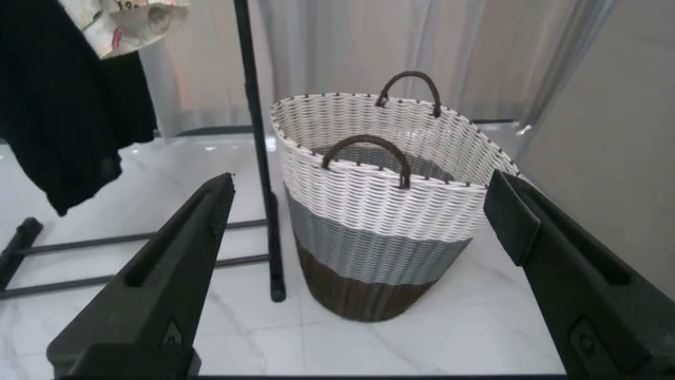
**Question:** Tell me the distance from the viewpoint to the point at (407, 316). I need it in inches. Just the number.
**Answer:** 34.3

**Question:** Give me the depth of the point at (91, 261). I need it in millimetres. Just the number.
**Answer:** 964

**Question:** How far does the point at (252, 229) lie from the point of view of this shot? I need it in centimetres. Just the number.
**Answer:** 108.3

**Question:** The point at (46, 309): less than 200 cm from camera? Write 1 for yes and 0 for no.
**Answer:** 1

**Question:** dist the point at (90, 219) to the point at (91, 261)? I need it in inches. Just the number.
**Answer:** 7.5

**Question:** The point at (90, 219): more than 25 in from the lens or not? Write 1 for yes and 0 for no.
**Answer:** 1

